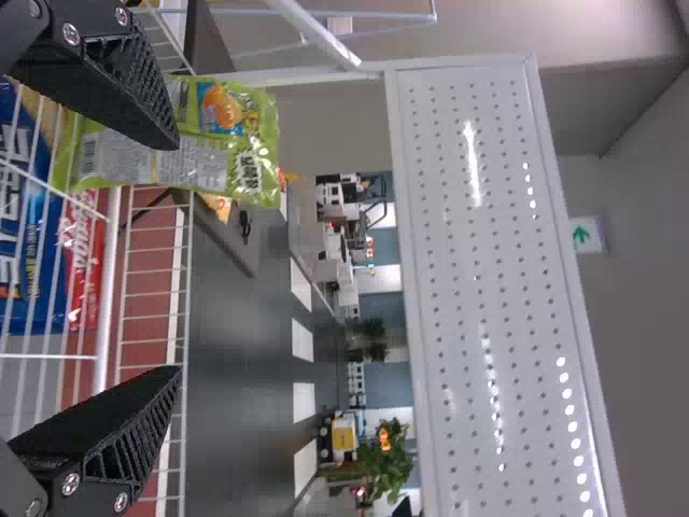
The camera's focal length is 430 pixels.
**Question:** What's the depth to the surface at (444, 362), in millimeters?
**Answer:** 446 mm

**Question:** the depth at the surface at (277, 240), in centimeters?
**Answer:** 535.8 cm

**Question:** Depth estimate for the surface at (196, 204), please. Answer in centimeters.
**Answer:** 119.4 cm

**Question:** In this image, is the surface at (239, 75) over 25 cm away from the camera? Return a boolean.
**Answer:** true

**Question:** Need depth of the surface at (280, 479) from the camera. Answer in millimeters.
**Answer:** 4515 mm

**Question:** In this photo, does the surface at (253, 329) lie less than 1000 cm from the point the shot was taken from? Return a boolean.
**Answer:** true

